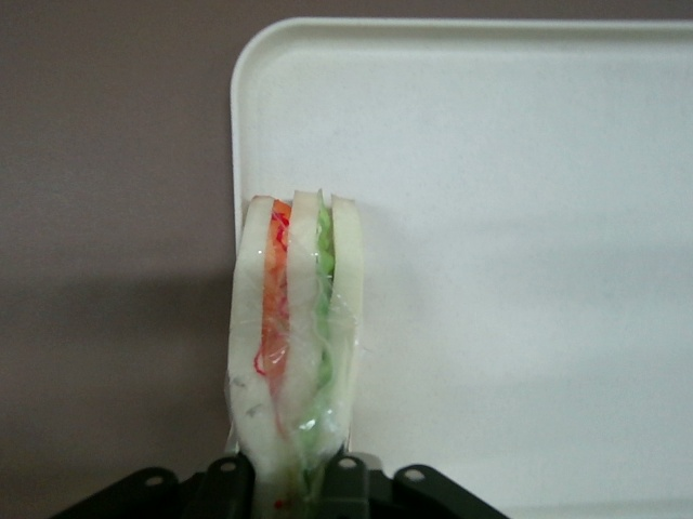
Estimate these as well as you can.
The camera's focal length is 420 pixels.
**Question:** What's the distance from my viewpoint to point (x=199, y=228)? Give it in inches. Leave out the unit.
**Answer:** 8.3

**Question:** Please tell me the depth of point (x=245, y=442) as seen from the camera. Give it in inches. Leave out the unit.
**Answer:** 4.7

**Question:** Distance between point (x=199, y=228) and point (x=245, y=442) please
Give it in inches. Leave out the unit.
**Answer:** 4.8

